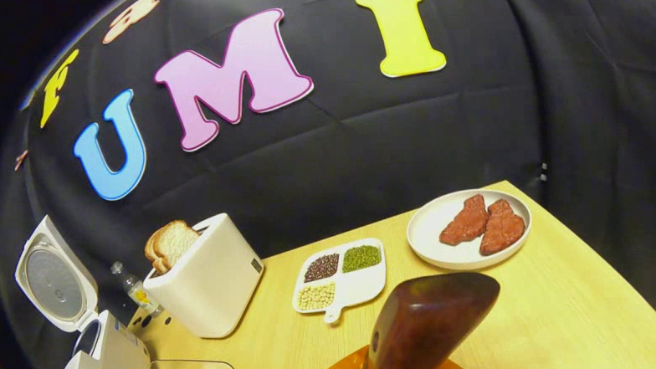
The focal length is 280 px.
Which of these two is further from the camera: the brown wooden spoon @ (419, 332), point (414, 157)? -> point (414, 157)
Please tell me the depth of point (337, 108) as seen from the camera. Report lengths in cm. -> about 58.2 cm
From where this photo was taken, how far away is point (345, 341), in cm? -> about 27.5 cm
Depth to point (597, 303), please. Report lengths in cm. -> about 14.2 cm
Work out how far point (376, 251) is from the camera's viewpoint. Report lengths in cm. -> about 41.4 cm
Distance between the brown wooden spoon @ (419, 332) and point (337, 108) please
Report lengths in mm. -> about 576 mm
